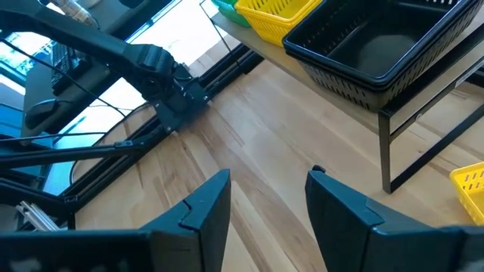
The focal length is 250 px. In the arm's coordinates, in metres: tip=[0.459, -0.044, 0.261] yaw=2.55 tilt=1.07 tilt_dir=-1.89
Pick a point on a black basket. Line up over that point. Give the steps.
Black basket: pixel (364, 44)
Where the gripper would land: (349, 268)
Gap right in the picture ≈ 0.082 m
Gap up in the picture ≈ 0.196 m
Picture right, in the arm's axes = (cos(yaw), sin(yaw)) = (cos(2.55), sin(2.55)) = (-0.830, 0.558)
Picture up, in the arm's axes = (-sin(yaw), cos(yaw)) = (-0.558, -0.830)
Move = gap right · picture right + gap up · picture up = 0.082 · (-0.830, 0.558) + 0.196 · (-0.558, -0.830) = (-0.177, -0.117) m
Goal = tip + move = (0.459, -0.044) + (-0.177, -0.117) = (0.282, -0.161) m
Length of the move = √((-0.177)² + (-0.117)²) = 0.212 m
Lined up before the move (within 0.02 m)? 0.212 ≥ 0.02, so no
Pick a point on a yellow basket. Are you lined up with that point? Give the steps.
Yellow basket: pixel (467, 176)
Where the gripper would land: (349, 268)
Gap right in the picture ≈ 0.145 m
Gap up in the picture ≈ 0.073 m
Picture right, in the arm's axes = (cos(yaw), sin(yaw)) = (cos(2.55), sin(2.55)) = (-0.830, 0.558)
Picture up, in the arm's axes = (-sin(yaw), cos(yaw)) = (-0.558, -0.830)
Move = gap right · picture right + gap up · picture up = 0.145 · (-0.830, 0.558) + 0.073 · (-0.558, -0.830) = (-0.161, 0.020) m
Goal = tip + move = (0.459, -0.044) + (-0.161, 0.020) = (0.298, -0.024) m
Length of the move = √((-0.161)² + 0.020²) = 0.162 m
Lined up (within 0.02 m)? 0.162 ≥ 0.02, so no
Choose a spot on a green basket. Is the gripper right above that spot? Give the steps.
Green basket: pixel (228, 10)
Where the gripper would land: (349, 268)
Gap right in the picture ≈ -0.084 m
Gap up in the picture ≈ 0.364 m
Picture right, in the arm's axes = (cos(yaw), sin(yaw)) = (cos(2.55), sin(2.55)) = (-0.830, 0.558)
Picture up, in the arm's axes = (-sin(yaw), cos(yaw)) = (-0.558, -0.830)
Move = gap right · picture right + gap up · picture up = -0.084 · (-0.830, 0.558) + 0.364 · (-0.558, -0.830) = (-0.133, -0.349) m
Goal = tip + move = (0.459, -0.044) + (-0.133, -0.349) = (0.326, -0.393) m
Length of the move = √((-0.133)² + (-0.349)²) = 0.373 m
Lined up (within 0.02 m)? 0.373 ≥ 0.02, so no
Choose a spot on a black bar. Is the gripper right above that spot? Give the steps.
Black bar: pixel (383, 118)
Where the gripper would land: (349, 268)
Gap right in the picture ≈ 0.068 m
Gap up in the picture ≈ 0.083 m
Picture right, in the arm's axes = (cos(yaw), sin(yaw)) = (cos(2.55), sin(2.55)) = (-0.830, 0.558)
Picture up, in the arm's axes = (-sin(yaw), cos(yaw)) = (-0.558, -0.830)
Move = gap right · picture right + gap up · picture up = 0.068 · (-0.830, 0.558) + 0.083 · (-0.558, -0.830) = (-0.103, -0.031) m
Goal = tip + move = (0.459, -0.044) + (-0.103, -0.031) = (0.356, -0.075) m
Length of the move = √((-0.103)² + (-0.031)²) = 0.108 m
Lined up (within 0.02 m)? 0.108 ≥ 0.02, so no
